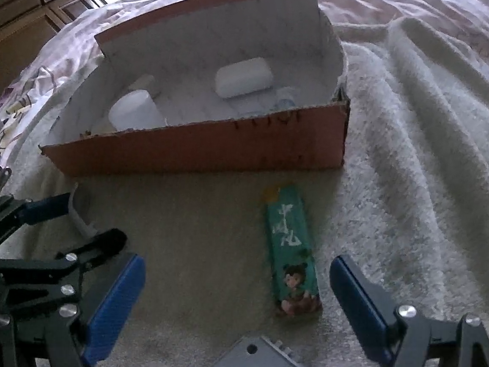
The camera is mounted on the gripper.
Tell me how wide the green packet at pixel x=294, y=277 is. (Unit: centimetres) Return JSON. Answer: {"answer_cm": 2.2}
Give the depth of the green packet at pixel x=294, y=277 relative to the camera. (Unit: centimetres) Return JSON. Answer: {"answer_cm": 12.1}
